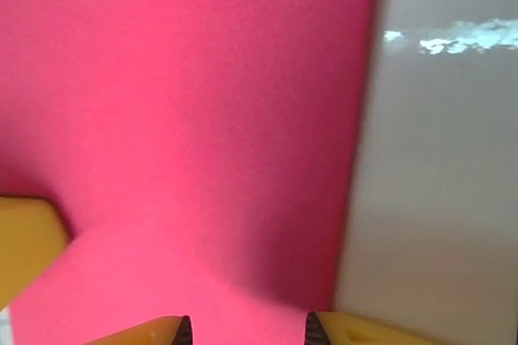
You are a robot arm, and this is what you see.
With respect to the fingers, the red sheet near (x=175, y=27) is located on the left.
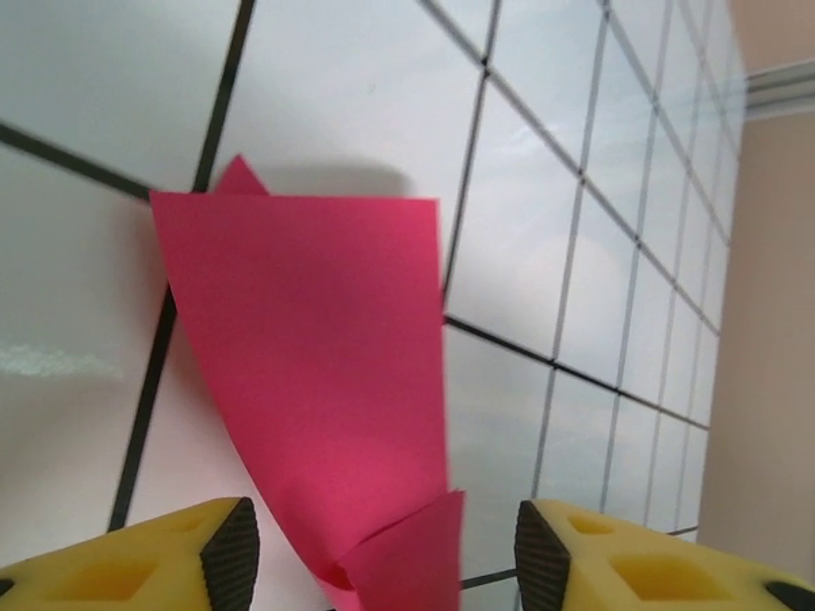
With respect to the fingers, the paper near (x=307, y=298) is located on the left.
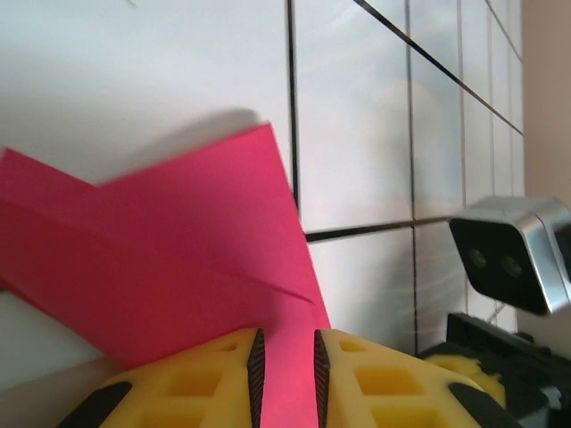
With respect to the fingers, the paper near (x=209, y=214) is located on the left.
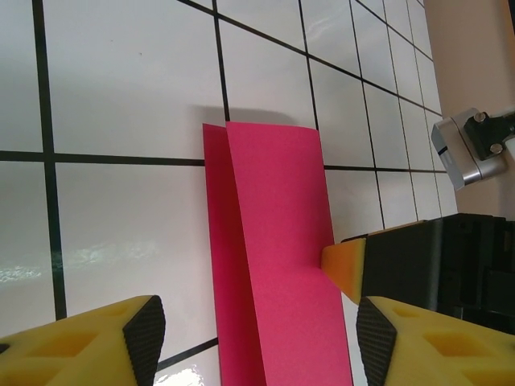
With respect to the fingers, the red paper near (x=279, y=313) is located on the right.
